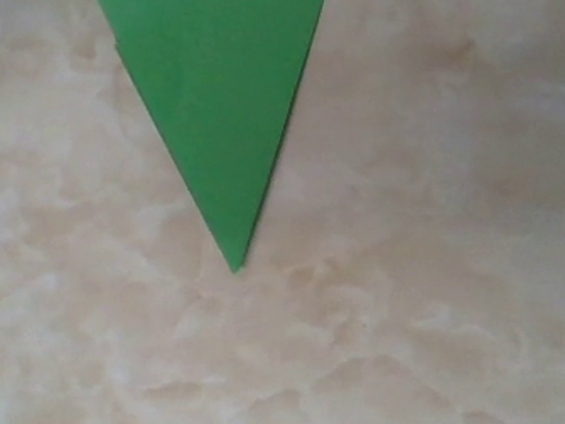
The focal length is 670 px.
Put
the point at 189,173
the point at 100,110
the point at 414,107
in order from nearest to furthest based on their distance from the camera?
the point at 414,107, the point at 189,173, the point at 100,110

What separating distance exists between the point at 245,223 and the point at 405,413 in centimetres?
8.2

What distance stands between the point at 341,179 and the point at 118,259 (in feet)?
0.30

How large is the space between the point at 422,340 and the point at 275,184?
2.86 inches

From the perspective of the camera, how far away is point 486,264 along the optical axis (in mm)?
204

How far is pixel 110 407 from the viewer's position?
9.56 inches

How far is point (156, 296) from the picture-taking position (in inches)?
9.61

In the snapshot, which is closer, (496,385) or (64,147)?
(496,385)

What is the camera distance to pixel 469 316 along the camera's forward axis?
203 mm

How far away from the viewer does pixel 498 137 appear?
0.21m

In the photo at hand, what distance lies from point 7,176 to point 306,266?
0.462 ft

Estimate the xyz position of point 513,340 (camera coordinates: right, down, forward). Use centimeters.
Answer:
(6.8, 3.8, 19.7)

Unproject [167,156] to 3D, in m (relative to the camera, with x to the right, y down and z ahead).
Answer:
(-0.044, -0.021, 0.254)

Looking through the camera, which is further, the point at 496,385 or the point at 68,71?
the point at 68,71

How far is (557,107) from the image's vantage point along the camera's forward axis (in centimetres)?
20.5

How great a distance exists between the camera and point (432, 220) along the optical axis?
0.21m

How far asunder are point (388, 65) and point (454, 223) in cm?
6.0

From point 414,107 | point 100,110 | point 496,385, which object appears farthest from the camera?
point 100,110

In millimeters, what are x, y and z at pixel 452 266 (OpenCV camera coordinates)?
(53, 17, 208)

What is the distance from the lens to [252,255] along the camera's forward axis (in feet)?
0.77

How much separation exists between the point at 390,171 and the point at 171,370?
103 mm

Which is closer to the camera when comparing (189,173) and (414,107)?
(414,107)

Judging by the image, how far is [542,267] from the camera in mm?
198
